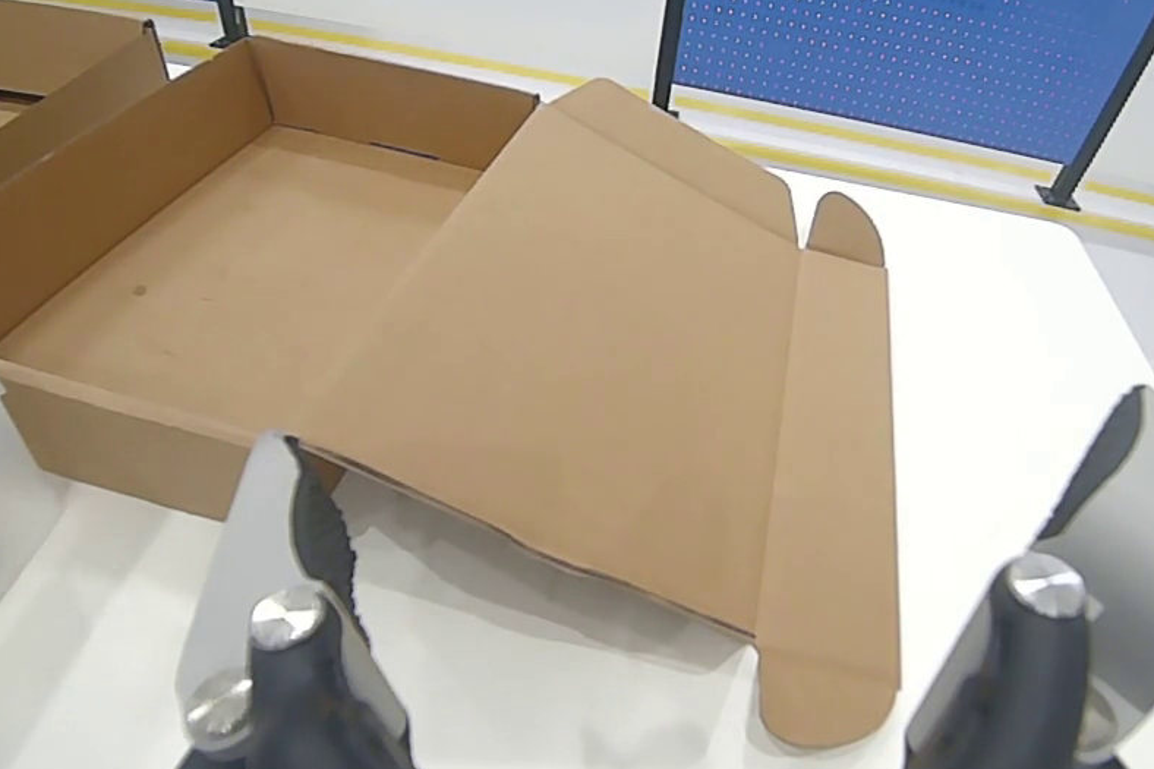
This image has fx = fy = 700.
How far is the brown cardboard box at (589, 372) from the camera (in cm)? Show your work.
True size ≈ 48.4 cm
Edge pixels: (35, 167), (892, 484)
Size in the image = sqrt((892 - 35)^2 + (484 - 167)^2) = 914 px
Depth = focal length * true size / size in the image = 700 * 48.4 / 914 = 37.1 cm
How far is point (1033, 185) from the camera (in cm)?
249.2
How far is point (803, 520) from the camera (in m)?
0.341
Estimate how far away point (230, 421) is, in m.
0.333
